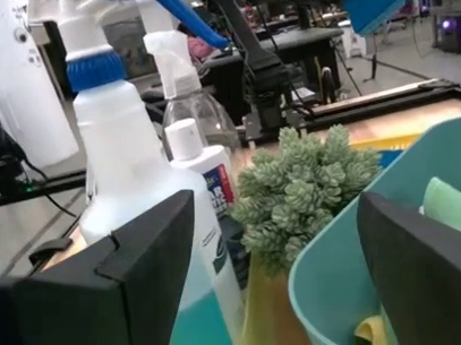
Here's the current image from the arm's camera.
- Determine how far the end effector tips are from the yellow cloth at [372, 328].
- 0.170 m
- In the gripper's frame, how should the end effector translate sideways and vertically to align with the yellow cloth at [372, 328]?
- 0.070 m to the right; 0.133 m down
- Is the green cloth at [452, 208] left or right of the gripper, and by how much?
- 0.123 m to the right
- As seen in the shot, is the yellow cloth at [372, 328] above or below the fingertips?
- below
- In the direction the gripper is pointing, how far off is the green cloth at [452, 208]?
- 0.109 m
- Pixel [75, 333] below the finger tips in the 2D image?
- yes
